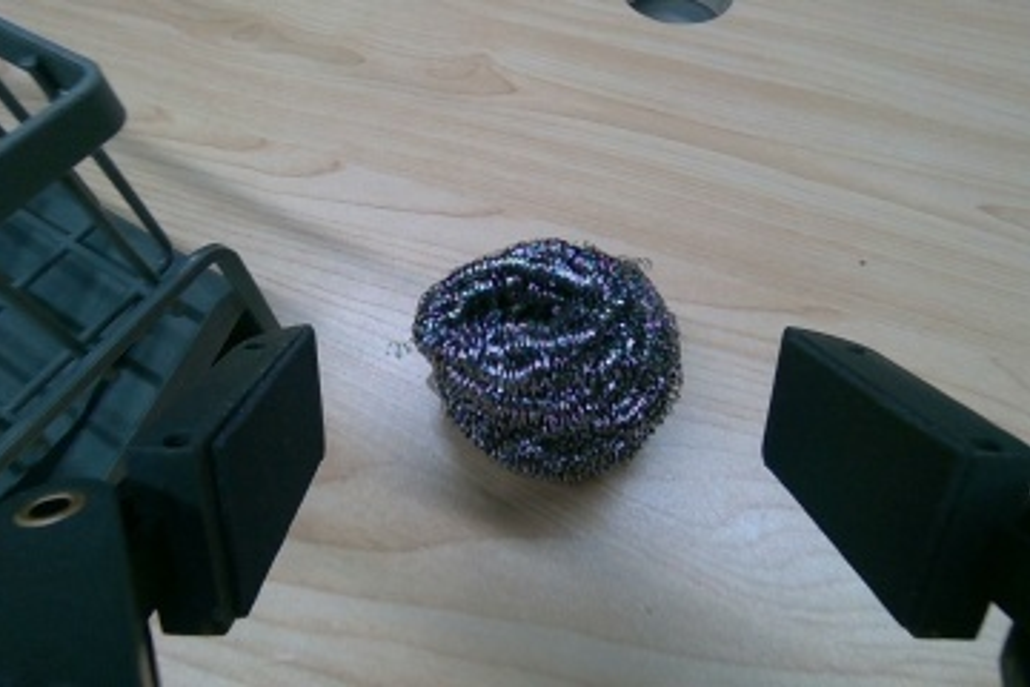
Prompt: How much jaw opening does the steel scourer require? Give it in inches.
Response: I'd put it at 2.3 inches.

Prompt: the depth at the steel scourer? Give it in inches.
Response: About 5.1 inches from the camera.

